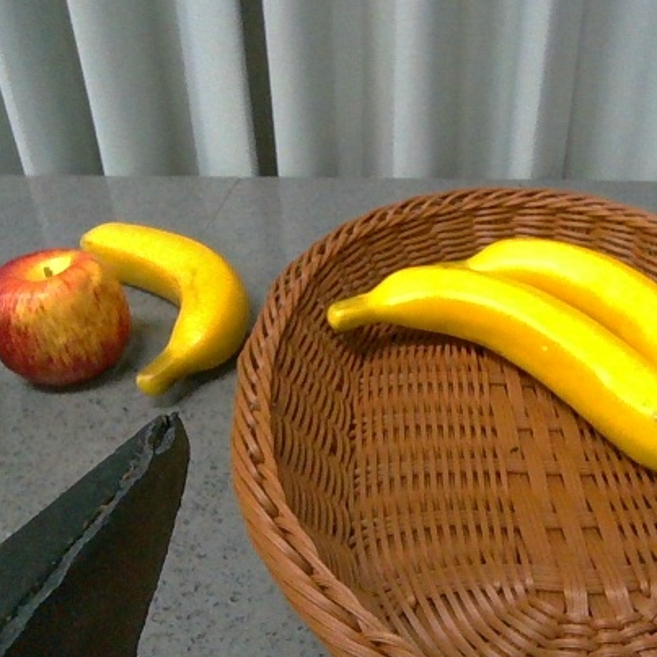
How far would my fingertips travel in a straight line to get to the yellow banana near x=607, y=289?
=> 279 millimetres
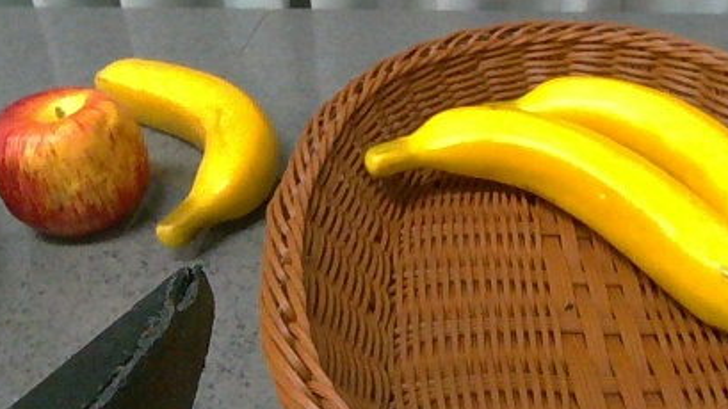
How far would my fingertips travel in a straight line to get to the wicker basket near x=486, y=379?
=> 188 millimetres
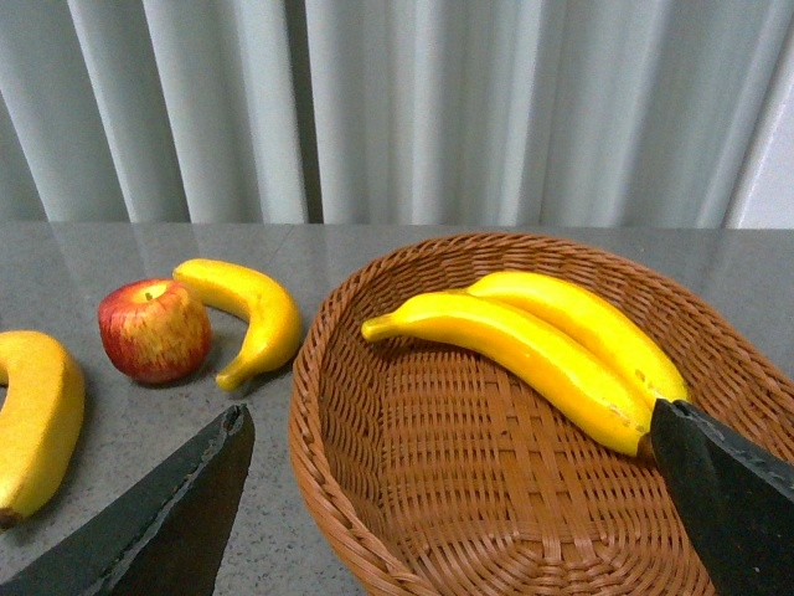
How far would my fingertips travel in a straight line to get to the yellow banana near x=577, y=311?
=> 279 millimetres
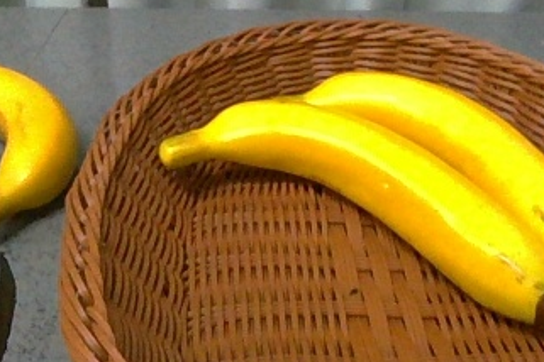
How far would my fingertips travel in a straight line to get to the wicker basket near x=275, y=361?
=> 187 millimetres
